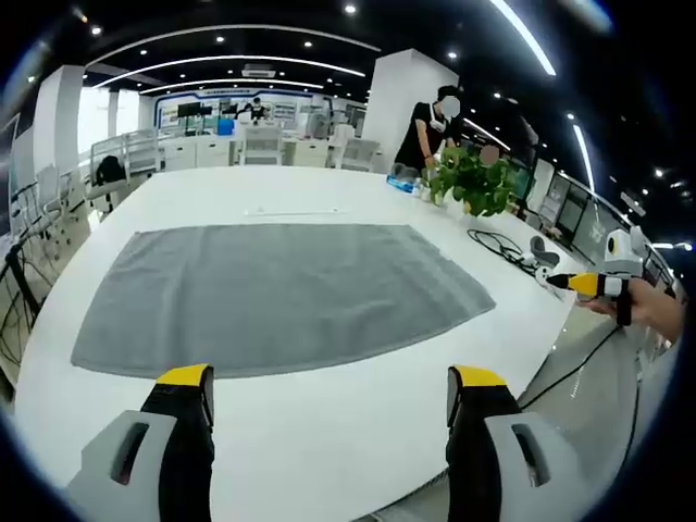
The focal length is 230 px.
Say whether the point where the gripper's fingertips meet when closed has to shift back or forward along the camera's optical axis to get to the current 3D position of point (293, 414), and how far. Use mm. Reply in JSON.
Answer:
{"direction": "forward", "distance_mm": 56}

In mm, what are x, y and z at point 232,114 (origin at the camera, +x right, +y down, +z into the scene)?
(-2619, -3654, 4311)

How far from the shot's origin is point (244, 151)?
7.546ft

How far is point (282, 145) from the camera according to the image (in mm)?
2467

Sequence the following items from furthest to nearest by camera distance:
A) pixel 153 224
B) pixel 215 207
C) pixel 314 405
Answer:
pixel 215 207 → pixel 153 224 → pixel 314 405

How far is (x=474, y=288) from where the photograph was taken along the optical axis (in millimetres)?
420

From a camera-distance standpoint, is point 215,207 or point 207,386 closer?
point 207,386

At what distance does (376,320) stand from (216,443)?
0.25 meters

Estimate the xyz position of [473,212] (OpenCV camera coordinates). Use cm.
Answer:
(48.7, -18.8, 72.0)

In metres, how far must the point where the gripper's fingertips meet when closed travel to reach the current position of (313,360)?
0.13

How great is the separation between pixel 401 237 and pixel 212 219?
0.46m

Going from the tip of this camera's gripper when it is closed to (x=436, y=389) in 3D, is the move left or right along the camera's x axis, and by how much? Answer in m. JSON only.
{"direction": "right", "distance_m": 0.117}

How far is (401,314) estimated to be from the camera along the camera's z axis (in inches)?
12.77

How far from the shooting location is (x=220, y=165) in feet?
7.38

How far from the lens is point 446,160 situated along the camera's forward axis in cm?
79.0

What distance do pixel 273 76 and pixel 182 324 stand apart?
22.429ft

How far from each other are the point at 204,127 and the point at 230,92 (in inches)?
54.76

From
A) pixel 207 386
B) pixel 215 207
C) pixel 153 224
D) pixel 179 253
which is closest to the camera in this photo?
pixel 207 386

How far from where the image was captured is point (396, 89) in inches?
110.58

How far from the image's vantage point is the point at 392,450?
0.16 meters

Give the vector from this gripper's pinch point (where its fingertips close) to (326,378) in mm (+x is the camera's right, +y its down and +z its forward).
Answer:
(-11, 70, 98)

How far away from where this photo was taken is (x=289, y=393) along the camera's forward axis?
0.655 ft

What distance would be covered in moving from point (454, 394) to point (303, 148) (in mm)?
2926

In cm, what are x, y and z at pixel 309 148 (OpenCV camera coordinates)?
(-37.0, -143.0, 257.9)

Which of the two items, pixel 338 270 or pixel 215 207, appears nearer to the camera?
pixel 338 270

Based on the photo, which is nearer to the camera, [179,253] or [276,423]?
[276,423]

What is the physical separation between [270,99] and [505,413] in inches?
271.62
